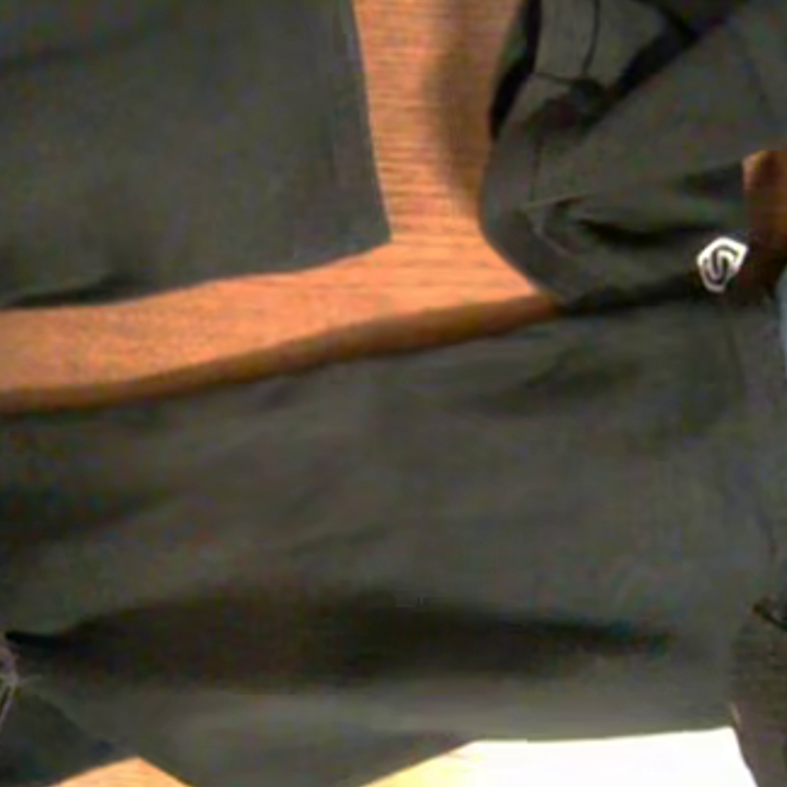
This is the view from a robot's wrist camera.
Q1. What's the forward offset of the small white logo from the fingertips along the tool axis? A rough figure will do.
A1. 16cm.

Q2. L/R offset to the small white logo from the tips? A rough figure will do.
A2. Should be 11cm to the right.

